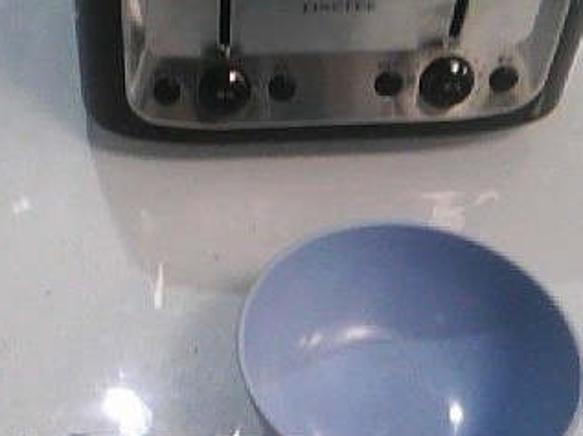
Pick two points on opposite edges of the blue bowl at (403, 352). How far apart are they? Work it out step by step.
True size ≈ 13.2 cm
Opposite edges: (242, 319), (577, 403)
Apparent size = √((577 − 242)² + (403 − 319)²) = 345 px
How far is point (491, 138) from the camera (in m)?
0.51
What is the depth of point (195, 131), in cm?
48.9
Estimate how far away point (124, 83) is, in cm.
47.0
